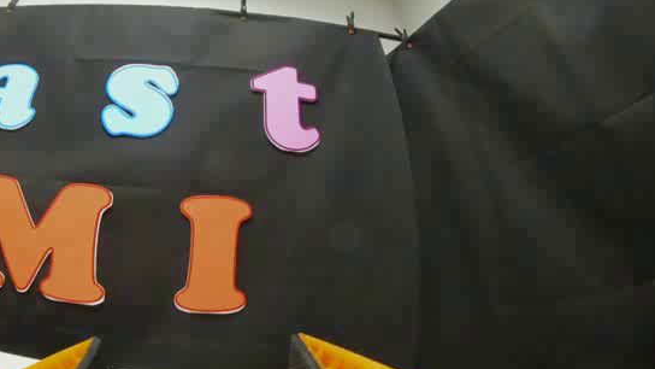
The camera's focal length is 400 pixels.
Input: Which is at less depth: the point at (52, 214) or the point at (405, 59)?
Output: The point at (52, 214).
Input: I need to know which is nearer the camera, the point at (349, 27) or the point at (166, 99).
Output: The point at (166, 99).
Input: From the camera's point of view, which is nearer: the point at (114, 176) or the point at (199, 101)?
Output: The point at (114, 176).
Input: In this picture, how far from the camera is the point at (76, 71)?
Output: About 80.1 cm.
